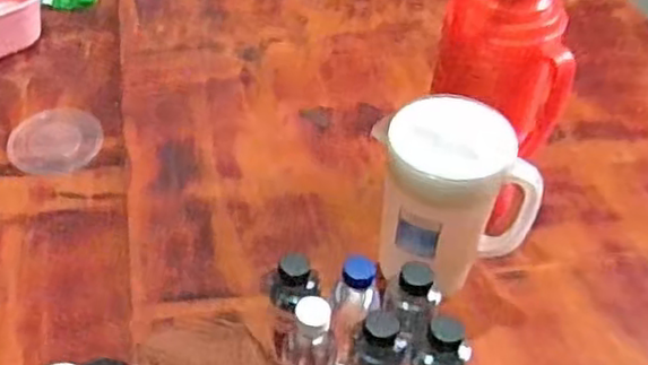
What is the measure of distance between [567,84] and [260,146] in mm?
434

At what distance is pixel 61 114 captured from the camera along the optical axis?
1.17 m

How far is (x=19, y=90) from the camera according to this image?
1.20 meters

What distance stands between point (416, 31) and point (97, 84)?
0.54 m

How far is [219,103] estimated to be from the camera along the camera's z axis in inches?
46.22

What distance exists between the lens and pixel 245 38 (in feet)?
4.24

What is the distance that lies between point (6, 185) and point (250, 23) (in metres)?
0.52

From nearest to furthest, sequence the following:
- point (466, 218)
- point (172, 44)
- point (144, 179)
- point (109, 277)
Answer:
point (466, 218) < point (109, 277) < point (144, 179) < point (172, 44)

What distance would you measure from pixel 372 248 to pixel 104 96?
529 millimetres

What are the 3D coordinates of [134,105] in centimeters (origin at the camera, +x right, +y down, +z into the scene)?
(-29.7, -12.0, 115.1)

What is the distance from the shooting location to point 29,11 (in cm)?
122.3

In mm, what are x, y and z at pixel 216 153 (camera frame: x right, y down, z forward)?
(-156, -43, 1085)

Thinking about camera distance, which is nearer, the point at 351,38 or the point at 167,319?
the point at 167,319

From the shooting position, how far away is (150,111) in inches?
45.01

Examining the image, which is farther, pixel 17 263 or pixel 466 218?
pixel 17 263

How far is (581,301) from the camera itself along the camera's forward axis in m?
0.95

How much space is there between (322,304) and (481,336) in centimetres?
27.2

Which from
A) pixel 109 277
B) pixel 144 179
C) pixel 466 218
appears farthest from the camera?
pixel 144 179

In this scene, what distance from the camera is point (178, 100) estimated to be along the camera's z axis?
1169 mm

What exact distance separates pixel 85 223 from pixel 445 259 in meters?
0.48

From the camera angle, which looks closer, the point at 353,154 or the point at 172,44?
the point at 353,154

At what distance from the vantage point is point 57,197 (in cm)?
104.7

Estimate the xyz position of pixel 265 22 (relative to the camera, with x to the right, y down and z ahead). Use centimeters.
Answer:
(-10.4, -28.3, 132.3)
